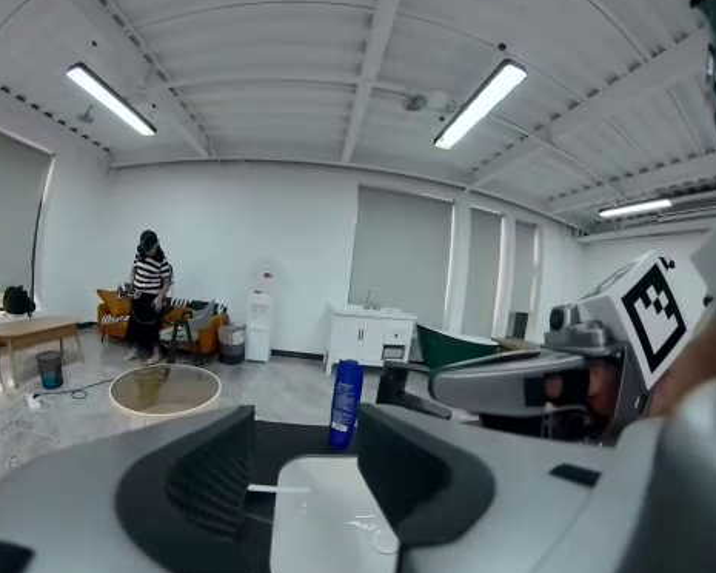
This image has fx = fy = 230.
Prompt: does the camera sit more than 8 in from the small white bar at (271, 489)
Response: Yes

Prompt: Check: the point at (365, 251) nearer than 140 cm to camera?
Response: No

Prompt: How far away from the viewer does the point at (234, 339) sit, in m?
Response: About 2.287 m

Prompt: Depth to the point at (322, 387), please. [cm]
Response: About 220.5 cm

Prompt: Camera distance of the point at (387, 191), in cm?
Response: About 327.0 cm

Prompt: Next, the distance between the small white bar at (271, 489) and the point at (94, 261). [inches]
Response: About 167.9 in

